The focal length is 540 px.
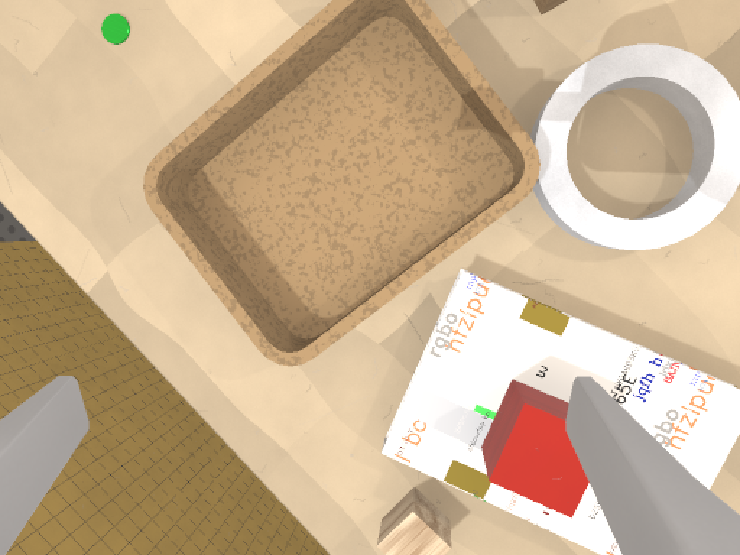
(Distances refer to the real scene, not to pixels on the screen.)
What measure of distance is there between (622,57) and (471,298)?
15.2 centimetres

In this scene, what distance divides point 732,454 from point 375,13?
1.097 ft

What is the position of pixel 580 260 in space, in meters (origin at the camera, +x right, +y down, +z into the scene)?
(0.125, -0.010, 0.323)

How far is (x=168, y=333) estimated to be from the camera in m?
0.358

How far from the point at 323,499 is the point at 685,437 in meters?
0.221

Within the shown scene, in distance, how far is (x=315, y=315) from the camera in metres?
0.342

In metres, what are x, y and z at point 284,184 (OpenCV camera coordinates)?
(-0.054, -0.058, 0.338)

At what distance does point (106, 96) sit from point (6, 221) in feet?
3.075

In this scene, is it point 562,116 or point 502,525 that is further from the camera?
point 502,525

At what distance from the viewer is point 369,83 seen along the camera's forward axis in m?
0.326

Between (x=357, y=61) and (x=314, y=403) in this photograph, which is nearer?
(x=357, y=61)

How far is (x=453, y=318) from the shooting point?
31.3 centimetres

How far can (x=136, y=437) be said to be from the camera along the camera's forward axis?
2.656 feet

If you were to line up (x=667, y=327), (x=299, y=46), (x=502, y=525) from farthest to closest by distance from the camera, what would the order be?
(x=502, y=525) → (x=667, y=327) → (x=299, y=46)

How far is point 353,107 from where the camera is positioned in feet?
1.078

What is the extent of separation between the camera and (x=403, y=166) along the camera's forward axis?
12.91 inches

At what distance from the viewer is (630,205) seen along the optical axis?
31.7 cm
